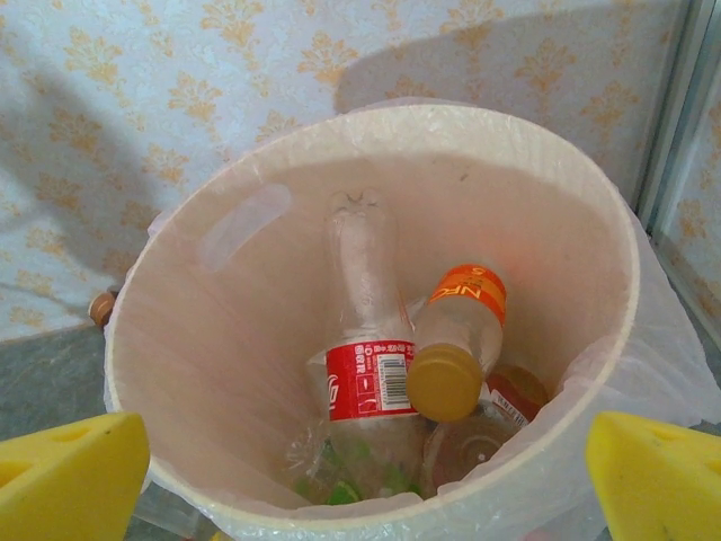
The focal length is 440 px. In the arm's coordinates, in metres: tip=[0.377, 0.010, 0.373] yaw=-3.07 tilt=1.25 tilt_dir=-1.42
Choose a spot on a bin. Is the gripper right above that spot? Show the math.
Bin: at (563, 214)
Going straight down, the gripper lands at: (415, 514)
Gap right in the picture ≈ 0.095 m
Gap up in the picture ≈ 0.159 m
Picture right, in the arm's axes = (cos(yaw), sin(yaw)) = (cos(-3.07), sin(-3.07)) = (-0.997, -0.072)
Picture up, in the arm's axes = (-sin(yaw), cos(yaw)) = (0.072, -0.997)
Move = gap right × picture right + gap up × picture up = 0.095 × (-0.997, -0.072) + 0.159 × (0.072, -0.997) = (-0.083, -0.165) m
Goal = tip + move = (0.377, 0.010) + (-0.083, -0.165) = (0.294, -0.155) m
Length of the move = √((-0.083)² + (-0.165)²) = 0.185 m
Lined up (within 0.02 m)? 0.185 ≥ 0.02, so no
